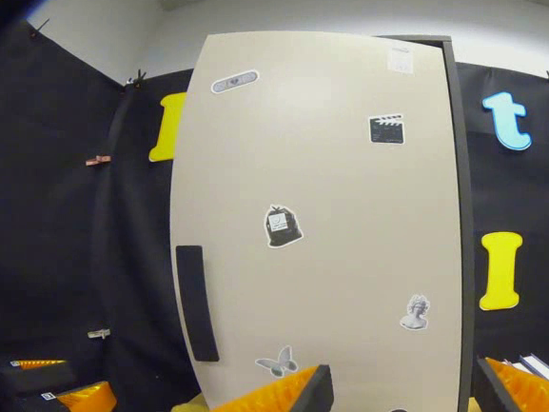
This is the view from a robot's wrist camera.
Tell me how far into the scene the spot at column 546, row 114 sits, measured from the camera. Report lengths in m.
Roughly 0.850 metres
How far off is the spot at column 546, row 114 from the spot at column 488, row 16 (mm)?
Roughly 677 millimetres
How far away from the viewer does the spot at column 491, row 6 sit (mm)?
Roughly 971 millimetres
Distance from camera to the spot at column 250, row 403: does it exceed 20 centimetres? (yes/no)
No
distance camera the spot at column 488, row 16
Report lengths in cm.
Roughly 96.8 centimetres
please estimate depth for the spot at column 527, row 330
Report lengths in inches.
Roughly 29.7 inches
